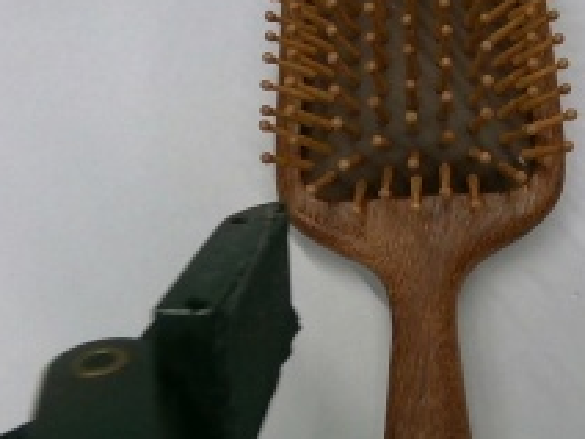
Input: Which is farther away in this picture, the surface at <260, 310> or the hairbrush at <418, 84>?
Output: the hairbrush at <418, 84>
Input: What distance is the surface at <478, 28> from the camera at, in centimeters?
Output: 16.1 cm
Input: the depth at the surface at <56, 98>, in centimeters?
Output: 22.2 cm
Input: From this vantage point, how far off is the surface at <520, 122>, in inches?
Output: 6.1 in
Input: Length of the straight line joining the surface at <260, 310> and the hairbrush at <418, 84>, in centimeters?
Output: 9.7 cm
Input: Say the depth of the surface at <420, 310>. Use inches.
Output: 6.0 in
